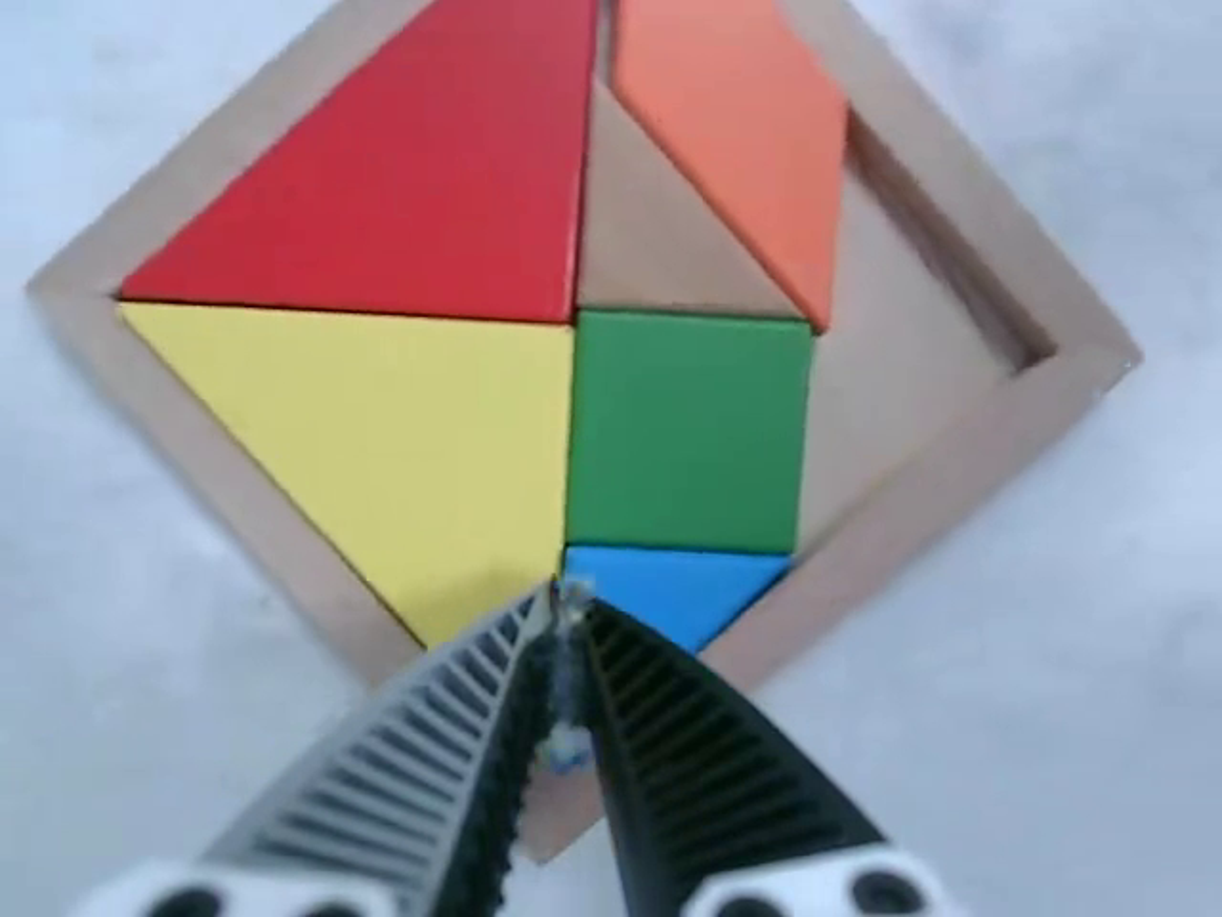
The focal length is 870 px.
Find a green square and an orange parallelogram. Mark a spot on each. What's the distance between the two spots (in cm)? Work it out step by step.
Green square: pixel (688, 428), depth ≈ 11.9 cm
Orange parallelogram: pixel (734, 113), depth ≈ 11.8 cm
Difference across the image ≈ 4.3 cm
Depth difference = 11.9 - 11.8 = 0.1 cm
Straight-line distance = √(difference across the image² + depth difference²) = √(4.3² + 0.1²) = 4.3 cm
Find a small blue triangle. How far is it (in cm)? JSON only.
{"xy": [673, 583], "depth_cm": 12.1}
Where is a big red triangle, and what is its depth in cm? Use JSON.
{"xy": [422, 170], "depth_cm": 11.9}
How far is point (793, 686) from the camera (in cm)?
13.1
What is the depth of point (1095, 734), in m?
0.134
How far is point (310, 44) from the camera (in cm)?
12.1
